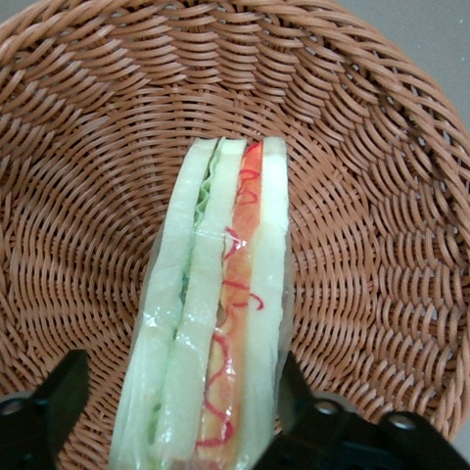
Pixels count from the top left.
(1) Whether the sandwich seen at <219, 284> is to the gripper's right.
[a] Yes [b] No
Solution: [a]
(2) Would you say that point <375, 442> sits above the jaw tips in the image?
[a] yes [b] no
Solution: [b]
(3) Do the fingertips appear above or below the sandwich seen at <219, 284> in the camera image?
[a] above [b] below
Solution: [b]
